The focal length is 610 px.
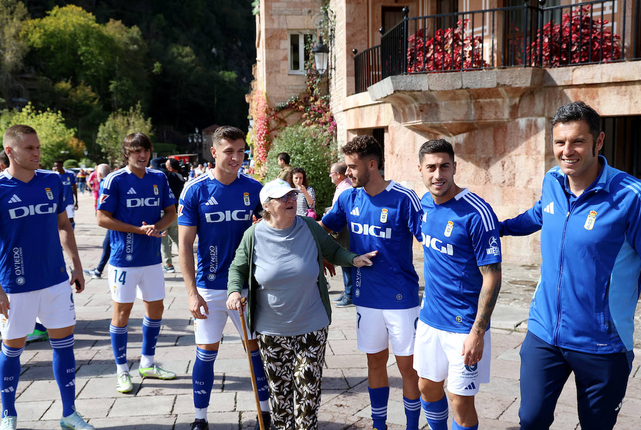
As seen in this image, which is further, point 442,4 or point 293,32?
point 293,32

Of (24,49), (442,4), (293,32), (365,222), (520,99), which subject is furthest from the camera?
(24,49)

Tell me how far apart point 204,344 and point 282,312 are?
0.72 m

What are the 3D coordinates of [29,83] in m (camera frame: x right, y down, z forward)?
(-32.20, -14.56, 67.19)

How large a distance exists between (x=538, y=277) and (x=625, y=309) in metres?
6.99

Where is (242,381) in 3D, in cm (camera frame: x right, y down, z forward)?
(-69, 146, 533)

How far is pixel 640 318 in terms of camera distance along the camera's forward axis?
716cm

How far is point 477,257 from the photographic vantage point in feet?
11.0

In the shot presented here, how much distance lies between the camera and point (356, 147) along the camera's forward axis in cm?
386

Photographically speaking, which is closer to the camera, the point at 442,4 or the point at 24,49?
the point at 442,4

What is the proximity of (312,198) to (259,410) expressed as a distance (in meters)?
4.83

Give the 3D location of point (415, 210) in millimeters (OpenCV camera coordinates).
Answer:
(601, -27, 3894)

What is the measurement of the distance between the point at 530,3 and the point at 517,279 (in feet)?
20.0

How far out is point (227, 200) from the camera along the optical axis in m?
4.26

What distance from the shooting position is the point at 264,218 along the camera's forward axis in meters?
3.92

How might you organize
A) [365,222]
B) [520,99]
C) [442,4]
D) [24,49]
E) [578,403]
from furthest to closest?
1. [24,49]
2. [442,4]
3. [520,99]
4. [365,222]
5. [578,403]

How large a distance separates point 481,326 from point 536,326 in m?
0.31

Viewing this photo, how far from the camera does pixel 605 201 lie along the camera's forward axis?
2.86m

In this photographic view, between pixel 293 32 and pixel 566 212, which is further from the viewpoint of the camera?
pixel 293 32

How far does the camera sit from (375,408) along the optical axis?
4011 millimetres

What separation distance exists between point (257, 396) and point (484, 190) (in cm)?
818

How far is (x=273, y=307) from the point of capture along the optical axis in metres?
3.85

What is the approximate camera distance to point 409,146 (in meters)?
12.7
